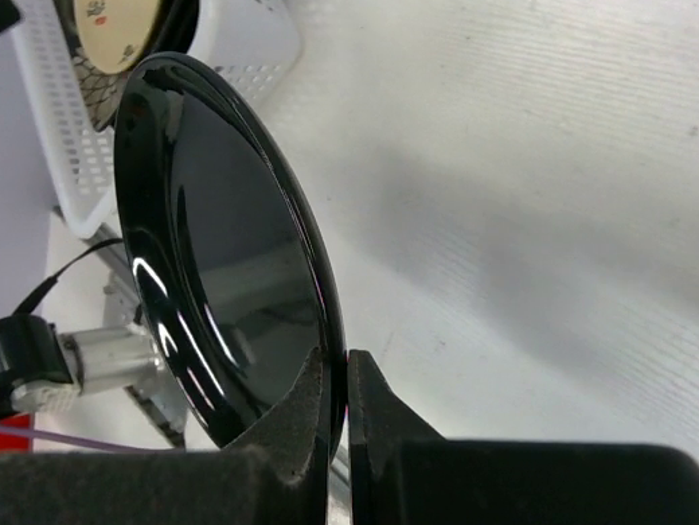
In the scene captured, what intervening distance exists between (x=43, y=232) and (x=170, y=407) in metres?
0.367

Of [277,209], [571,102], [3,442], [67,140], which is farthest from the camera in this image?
[3,442]

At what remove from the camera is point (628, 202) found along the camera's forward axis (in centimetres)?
24.6

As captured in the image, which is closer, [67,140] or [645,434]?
[645,434]

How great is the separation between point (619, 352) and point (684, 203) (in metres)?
0.073

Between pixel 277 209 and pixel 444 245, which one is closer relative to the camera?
pixel 277 209

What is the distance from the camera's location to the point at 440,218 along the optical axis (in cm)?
31.5

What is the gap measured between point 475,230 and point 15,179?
2.091 feet

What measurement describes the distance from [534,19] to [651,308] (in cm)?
15.4

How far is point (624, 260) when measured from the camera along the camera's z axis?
248 mm

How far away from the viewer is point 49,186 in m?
0.712

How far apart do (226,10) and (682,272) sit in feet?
0.867

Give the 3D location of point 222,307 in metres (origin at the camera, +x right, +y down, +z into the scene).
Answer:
(-0.052, 0.018, 0.215)

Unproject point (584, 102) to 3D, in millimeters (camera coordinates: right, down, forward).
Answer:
(113, -77, 257)

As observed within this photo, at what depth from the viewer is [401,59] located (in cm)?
32.8

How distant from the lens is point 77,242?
680 millimetres

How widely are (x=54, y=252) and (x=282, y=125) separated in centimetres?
50.3

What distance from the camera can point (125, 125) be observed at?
20.2cm

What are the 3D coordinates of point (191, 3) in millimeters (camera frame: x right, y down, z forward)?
(-112, -183, 376)

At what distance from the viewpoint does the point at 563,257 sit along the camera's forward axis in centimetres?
26.7

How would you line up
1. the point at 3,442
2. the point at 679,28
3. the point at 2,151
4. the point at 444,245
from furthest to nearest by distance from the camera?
the point at 3,442
the point at 2,151
the point at 444,245
the point at 679,28

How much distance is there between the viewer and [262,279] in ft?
0.618

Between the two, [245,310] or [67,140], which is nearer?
[245,310]
